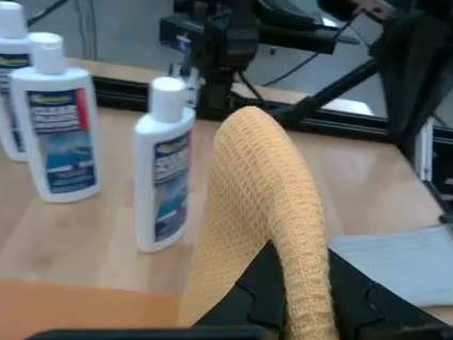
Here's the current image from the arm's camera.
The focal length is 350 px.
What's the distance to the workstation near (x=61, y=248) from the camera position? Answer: Roughly 348 mm
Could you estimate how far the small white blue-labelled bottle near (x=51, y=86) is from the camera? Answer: Roughly 310 mm
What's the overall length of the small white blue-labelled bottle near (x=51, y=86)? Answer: Roughly 177 mm
